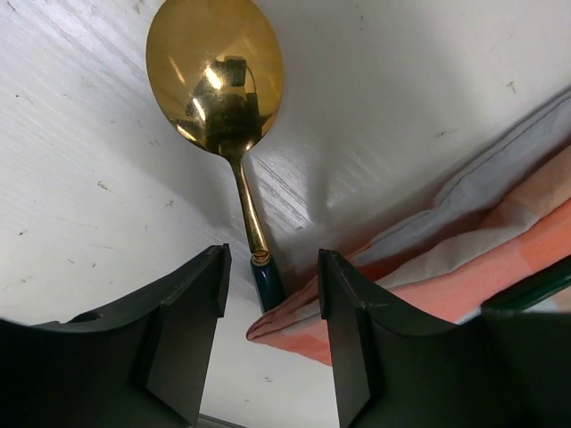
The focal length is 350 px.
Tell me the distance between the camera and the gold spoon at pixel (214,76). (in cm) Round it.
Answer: 11 cm
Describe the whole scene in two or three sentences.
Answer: A gold spoon with a dark green handle lies on a scuffed white surface. An orange-pink and grey cloth on the right overlaps the end of its handle, and another dark green object rests by the cloth. Two black gripper fingers reach in from the bottom of the photo.
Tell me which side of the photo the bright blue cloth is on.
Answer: The right, but it's orange-pink and grey, not blue.
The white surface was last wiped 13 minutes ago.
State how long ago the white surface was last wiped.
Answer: The white surface was last wiped 13 minutes ago.
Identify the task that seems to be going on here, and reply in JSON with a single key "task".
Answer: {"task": "handling a cloth that partly covers the handle of a spoon"}
